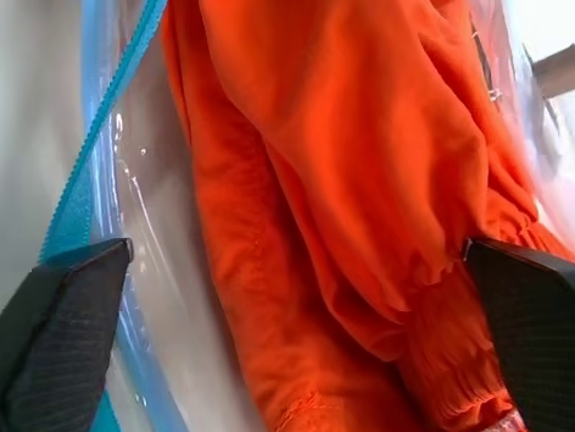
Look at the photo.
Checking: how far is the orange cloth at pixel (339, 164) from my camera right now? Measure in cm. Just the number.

10.3

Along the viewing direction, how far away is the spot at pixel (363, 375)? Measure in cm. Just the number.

11.5

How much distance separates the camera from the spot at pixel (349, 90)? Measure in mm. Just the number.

101

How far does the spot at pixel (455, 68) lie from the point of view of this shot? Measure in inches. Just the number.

4.4

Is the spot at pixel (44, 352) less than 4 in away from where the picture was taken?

yep

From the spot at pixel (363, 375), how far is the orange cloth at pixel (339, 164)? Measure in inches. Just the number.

2.0

